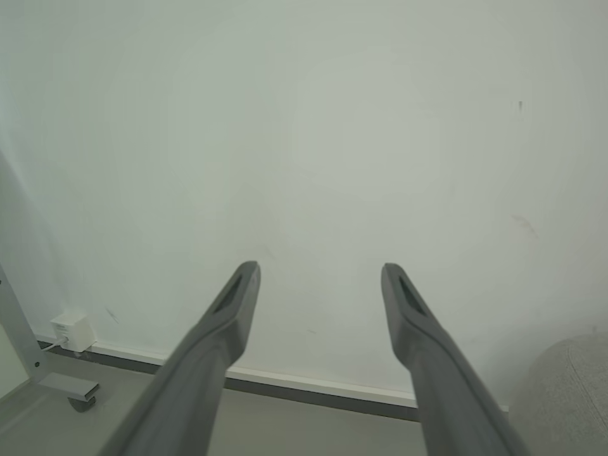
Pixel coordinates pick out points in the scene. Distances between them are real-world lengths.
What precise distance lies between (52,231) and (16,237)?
164mm

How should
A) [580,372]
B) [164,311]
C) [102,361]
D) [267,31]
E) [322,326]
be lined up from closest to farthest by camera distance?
[580,372], [267,31], [322,326], [164,311], [102,361]

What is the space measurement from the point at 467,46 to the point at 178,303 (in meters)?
0.733

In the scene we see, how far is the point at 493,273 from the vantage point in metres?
0.478

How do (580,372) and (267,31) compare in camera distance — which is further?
(267,31)

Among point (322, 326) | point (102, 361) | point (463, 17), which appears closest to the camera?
point (463, 17)

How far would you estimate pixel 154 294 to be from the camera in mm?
749

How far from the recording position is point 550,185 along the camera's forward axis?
1.362ft

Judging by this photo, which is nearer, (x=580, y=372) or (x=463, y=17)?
(x=580, y=372)

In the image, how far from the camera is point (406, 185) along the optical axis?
1.584 ft

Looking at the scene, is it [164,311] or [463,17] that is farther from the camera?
[164,311]

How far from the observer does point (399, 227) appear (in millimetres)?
507

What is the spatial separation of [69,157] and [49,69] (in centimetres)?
16.9

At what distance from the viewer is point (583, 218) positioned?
0.411 meters

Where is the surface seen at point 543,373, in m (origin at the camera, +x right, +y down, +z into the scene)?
(0.291, 0.177, 0.340)

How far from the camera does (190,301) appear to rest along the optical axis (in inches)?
28.16

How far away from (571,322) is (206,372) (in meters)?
0.610

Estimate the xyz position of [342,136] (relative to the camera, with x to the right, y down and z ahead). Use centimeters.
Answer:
(5.8, -14.3, 49.4)

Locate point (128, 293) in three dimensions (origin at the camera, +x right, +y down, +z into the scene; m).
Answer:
(-0.436, 0.163, 0.777)

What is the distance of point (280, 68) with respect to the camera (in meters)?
0.494

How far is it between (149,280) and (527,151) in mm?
781

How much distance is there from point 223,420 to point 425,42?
2.654ft

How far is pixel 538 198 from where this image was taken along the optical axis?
42.5 centimetres
